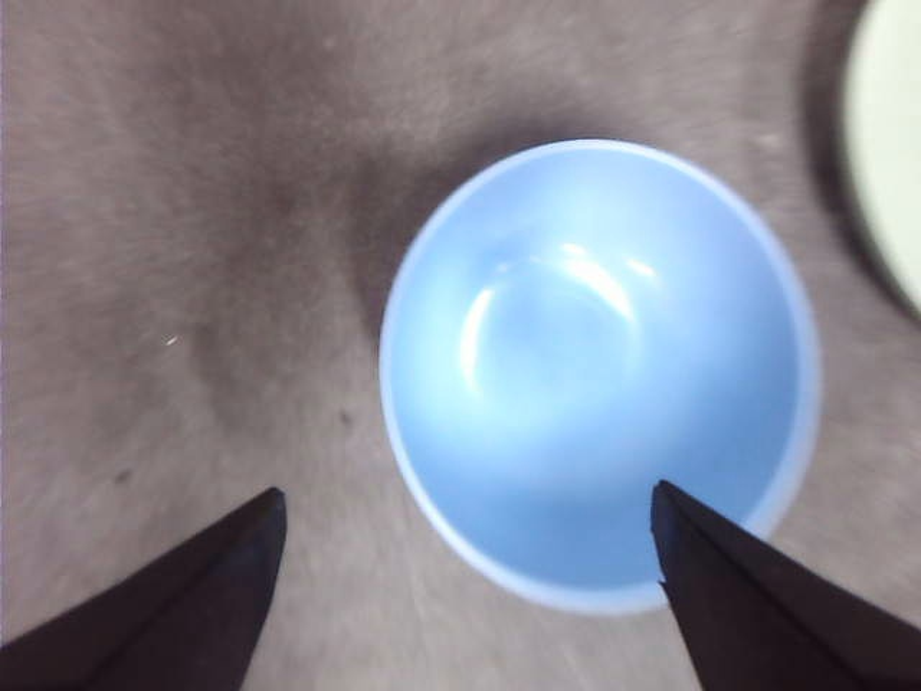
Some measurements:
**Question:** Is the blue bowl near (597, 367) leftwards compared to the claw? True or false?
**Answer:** false

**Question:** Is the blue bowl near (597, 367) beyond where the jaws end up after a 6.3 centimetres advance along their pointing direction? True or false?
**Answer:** true

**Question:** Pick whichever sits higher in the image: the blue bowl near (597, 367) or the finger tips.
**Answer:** the blue bowl near (597, 367)

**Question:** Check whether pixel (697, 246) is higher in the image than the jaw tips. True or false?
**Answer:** true

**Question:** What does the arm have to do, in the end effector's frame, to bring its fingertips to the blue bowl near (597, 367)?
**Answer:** right: 4.6 centimetres, then down: 2.2 centimetres, then forward: 12.2 centimetres

